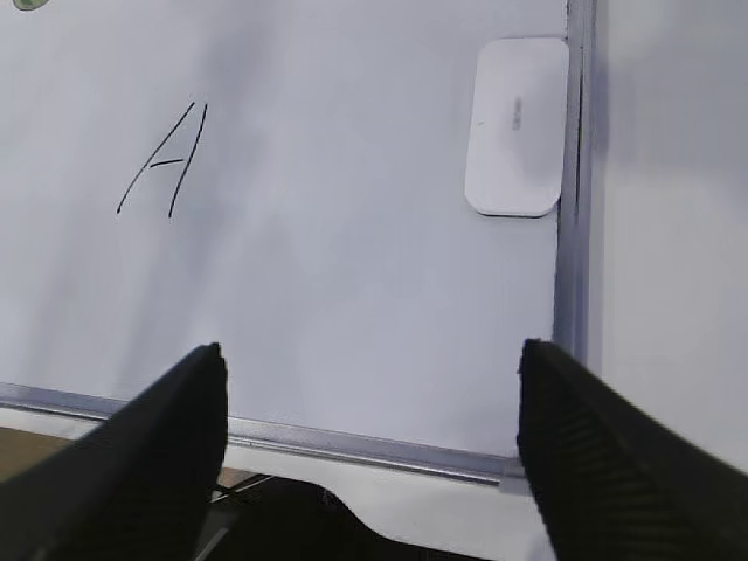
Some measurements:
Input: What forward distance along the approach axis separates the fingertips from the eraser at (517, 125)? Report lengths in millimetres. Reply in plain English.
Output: Looking down the gripper's axis, the fingertips are behind the eraser at (517, 125) by 280 mm.
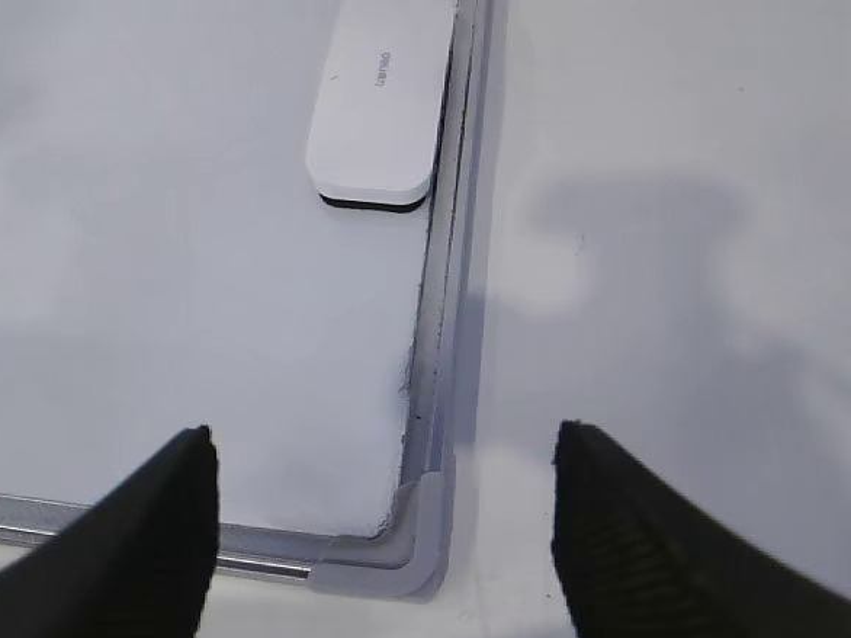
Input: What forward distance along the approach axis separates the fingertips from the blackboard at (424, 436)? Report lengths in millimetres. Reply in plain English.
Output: Looking down the gripper's axis, the fingertips are behind the blackboard at (424, 436) by 146 mm.
